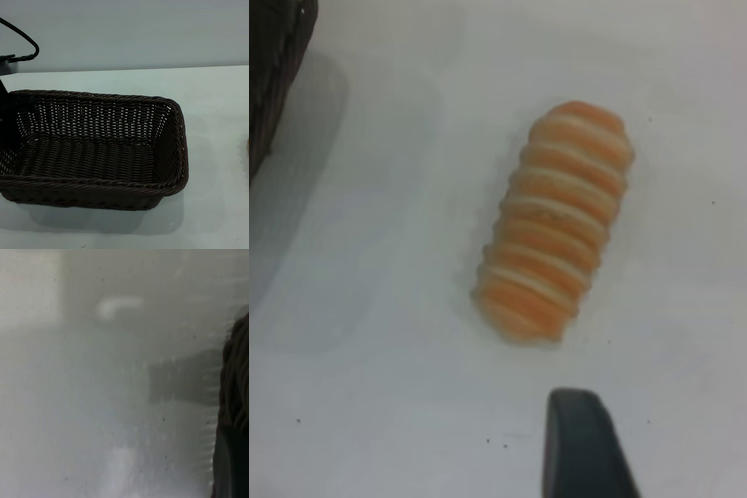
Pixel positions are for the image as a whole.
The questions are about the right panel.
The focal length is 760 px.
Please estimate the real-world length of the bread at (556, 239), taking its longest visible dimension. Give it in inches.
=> Roughly 5.8 in.
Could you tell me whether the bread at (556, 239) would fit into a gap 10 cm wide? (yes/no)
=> Yes.
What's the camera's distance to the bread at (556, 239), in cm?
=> Roughly 41.0 cm.
